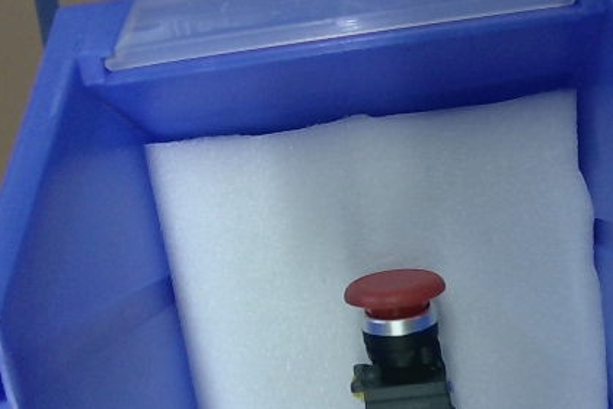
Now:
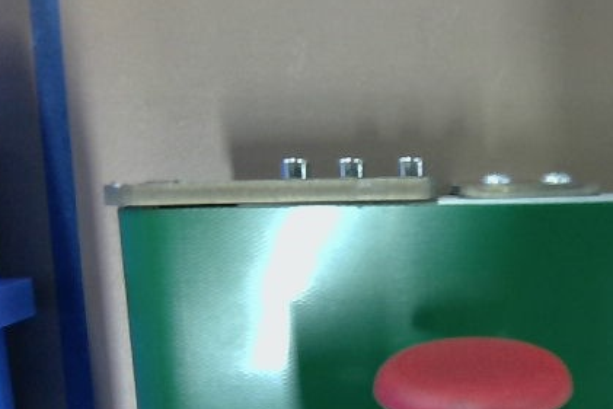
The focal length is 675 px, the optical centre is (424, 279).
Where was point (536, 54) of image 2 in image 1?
out of view
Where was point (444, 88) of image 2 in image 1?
out of view
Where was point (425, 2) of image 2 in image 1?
out of view
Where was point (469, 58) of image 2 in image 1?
out of view
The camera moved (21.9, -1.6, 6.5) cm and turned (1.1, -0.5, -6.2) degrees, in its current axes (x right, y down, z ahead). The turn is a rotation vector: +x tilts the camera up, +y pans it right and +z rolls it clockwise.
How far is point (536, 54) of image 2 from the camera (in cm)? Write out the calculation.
Same point in image 1: out of view, so can't triangulate
Depth by eye: about 22.1 cm
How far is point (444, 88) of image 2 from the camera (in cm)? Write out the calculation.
Same point in image 1: out of view, so can't triangulate
Depth by eye: about 22.3 cm
